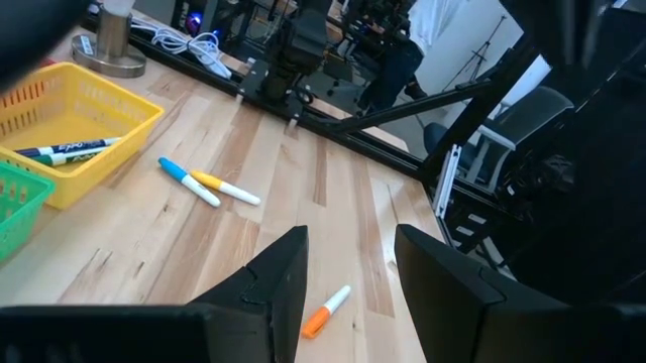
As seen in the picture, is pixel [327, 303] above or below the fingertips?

Below

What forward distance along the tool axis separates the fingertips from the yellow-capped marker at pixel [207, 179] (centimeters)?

26.9 cm

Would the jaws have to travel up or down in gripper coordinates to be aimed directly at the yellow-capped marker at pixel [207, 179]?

Down

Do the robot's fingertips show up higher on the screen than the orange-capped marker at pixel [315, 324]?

Yes

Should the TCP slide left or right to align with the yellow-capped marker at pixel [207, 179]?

Left

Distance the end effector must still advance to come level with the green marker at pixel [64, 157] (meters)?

0.208 m

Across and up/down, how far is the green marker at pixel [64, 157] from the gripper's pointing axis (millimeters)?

Left by 266 mm; down by 28 mm

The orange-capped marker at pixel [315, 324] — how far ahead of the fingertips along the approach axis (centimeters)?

15.3 cm

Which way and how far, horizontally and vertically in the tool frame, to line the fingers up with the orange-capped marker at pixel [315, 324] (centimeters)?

Left by 2.0 cm; down by 17.9 cm

